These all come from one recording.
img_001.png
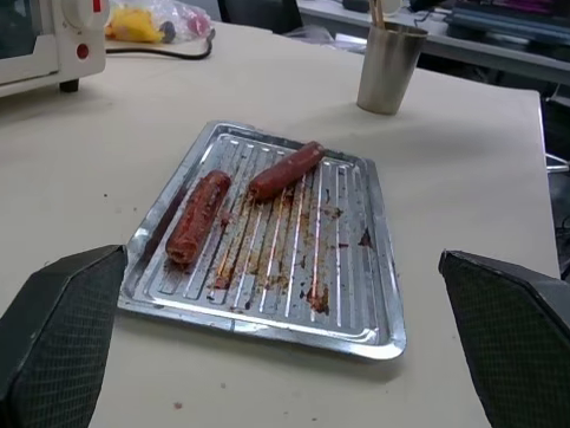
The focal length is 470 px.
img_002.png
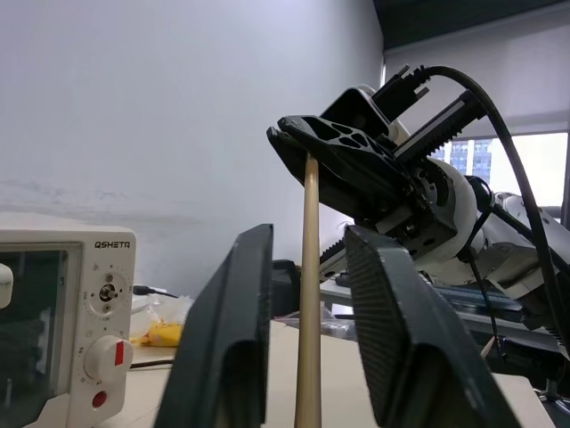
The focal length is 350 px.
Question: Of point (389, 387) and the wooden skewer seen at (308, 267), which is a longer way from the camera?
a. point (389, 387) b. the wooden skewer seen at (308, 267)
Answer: b

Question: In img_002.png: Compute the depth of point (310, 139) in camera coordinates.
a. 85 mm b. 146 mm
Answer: b

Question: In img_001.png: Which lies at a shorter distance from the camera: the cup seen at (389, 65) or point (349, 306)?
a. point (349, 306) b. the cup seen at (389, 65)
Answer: a

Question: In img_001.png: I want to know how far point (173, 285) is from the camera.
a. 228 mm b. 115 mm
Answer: a

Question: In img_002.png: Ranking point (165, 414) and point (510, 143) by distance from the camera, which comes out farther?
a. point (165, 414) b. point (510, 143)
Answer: b

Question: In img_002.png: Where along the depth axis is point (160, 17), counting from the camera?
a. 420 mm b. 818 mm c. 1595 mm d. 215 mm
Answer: b

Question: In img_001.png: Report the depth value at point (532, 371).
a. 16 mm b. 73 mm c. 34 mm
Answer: b

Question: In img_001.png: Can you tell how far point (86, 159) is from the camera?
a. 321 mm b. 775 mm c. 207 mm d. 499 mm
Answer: a

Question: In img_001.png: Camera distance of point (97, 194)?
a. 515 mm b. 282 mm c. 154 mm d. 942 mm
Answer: b

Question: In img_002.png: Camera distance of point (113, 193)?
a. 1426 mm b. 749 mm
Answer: b

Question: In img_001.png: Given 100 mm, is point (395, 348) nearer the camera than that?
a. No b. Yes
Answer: a

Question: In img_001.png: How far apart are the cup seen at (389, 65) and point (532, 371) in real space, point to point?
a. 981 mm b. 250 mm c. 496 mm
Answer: c

